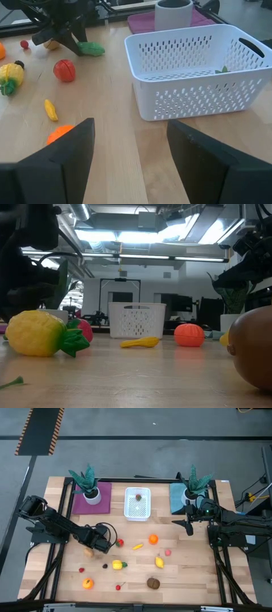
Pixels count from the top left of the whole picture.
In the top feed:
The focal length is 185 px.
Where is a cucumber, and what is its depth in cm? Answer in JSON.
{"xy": [90, 48], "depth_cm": 46.7}
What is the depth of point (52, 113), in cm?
31.6
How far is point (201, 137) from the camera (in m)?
0.083
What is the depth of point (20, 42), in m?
0.558
